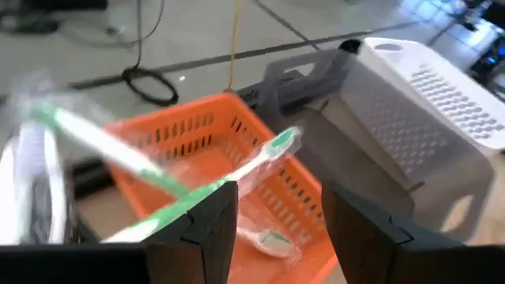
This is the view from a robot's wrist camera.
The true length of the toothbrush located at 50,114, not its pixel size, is 0.089 meters.
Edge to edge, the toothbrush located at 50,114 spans 0.012 meters.
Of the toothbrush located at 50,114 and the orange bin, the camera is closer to the toothbrush.
